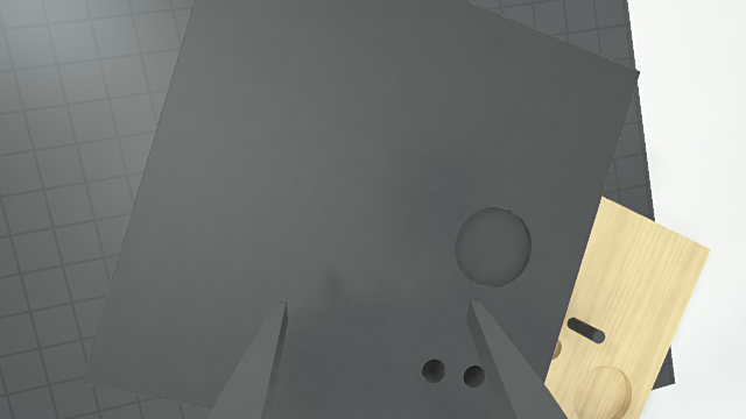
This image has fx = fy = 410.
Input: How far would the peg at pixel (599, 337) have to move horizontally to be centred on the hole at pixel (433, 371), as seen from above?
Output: 11.8 cm
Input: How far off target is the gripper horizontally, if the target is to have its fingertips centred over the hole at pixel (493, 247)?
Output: 7.0 cm
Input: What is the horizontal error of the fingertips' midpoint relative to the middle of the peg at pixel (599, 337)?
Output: 16.6 cm
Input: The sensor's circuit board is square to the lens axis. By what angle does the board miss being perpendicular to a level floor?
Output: 81 degrees
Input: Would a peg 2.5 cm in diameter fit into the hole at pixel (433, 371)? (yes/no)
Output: no
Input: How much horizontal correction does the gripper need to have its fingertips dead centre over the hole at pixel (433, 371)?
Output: 6.5 cm
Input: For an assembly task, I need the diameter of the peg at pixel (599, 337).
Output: 0.9 cm
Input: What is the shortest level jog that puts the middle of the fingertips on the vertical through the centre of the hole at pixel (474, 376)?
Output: 8.3 cm
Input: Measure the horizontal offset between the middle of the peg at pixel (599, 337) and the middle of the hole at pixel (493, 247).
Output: 10.8 cm
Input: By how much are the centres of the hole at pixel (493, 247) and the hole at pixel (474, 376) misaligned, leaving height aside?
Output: 6.7 cm
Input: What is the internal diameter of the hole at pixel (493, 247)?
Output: 4.1 cm
